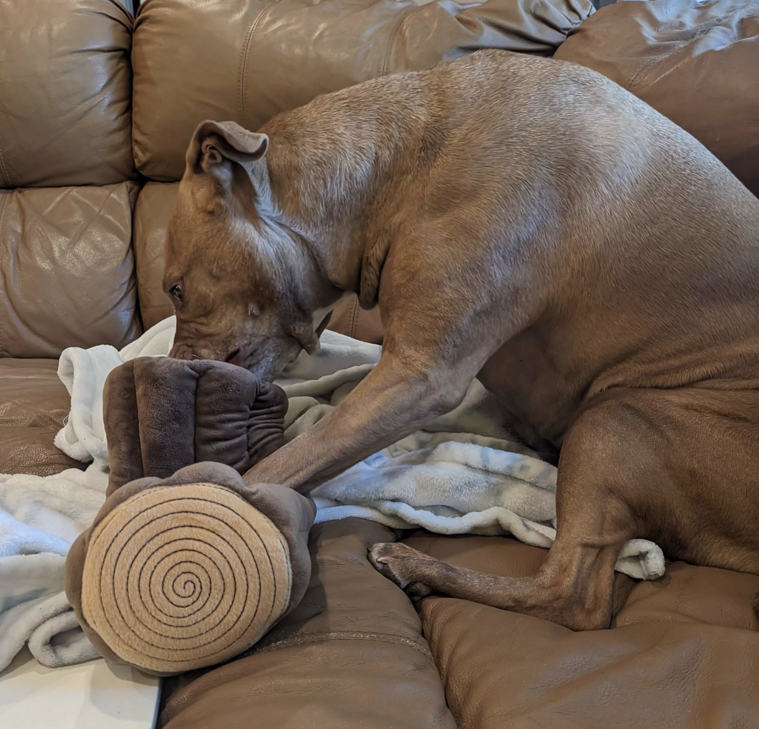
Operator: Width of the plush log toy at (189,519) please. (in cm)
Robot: 18.6 centimetres
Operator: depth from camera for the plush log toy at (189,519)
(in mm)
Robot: 805 millimetres
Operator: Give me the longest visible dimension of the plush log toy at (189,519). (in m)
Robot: 0.280 metres
